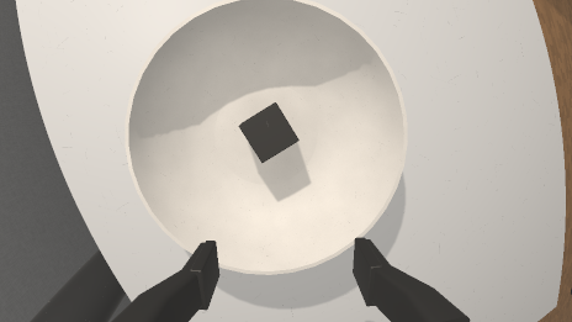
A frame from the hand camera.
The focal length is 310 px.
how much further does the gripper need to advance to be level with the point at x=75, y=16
8.2 centimetres

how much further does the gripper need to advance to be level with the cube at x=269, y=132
6.0 centimetres

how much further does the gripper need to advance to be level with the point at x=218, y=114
8.8 centimetres

